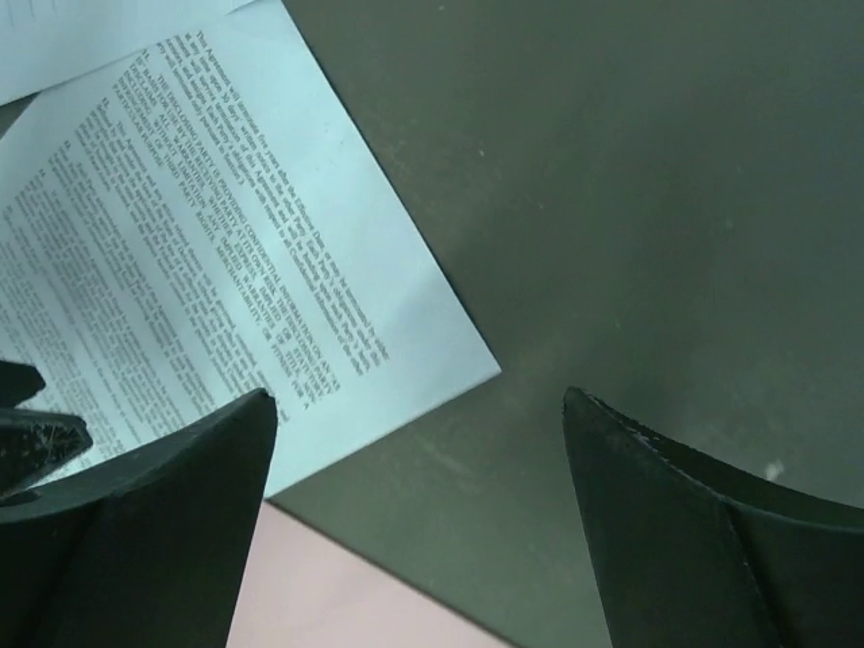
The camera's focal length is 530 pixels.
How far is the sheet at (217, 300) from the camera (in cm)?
23.3
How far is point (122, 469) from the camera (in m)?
0.088
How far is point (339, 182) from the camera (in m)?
0.201
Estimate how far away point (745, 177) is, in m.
0.159
